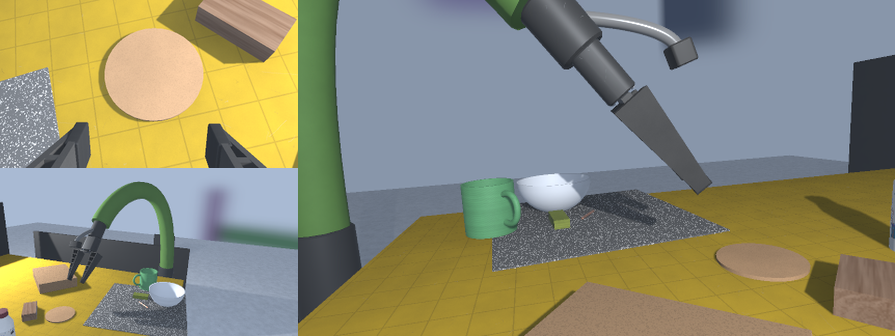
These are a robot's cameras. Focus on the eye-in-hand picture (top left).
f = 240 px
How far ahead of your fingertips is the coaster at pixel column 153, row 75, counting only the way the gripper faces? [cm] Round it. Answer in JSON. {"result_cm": 12}
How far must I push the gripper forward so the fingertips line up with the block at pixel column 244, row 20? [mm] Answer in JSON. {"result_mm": 127}
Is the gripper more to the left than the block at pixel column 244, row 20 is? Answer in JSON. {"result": true}
